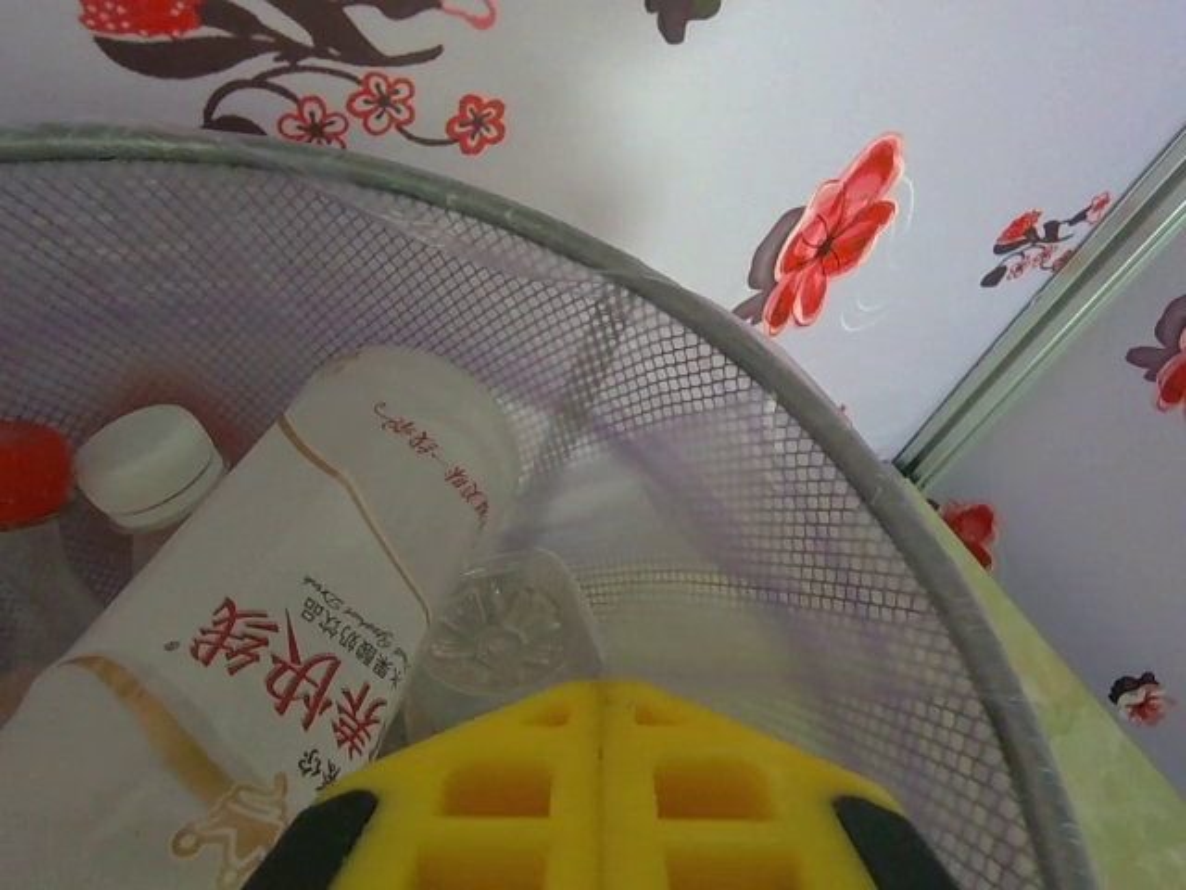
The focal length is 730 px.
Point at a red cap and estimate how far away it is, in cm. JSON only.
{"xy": [23, 473], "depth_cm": 17.1}
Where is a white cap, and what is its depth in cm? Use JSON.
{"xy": [149, 464], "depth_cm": 18.2}
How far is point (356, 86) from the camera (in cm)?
22.0
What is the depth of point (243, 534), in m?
0.145
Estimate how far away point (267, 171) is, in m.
0.179
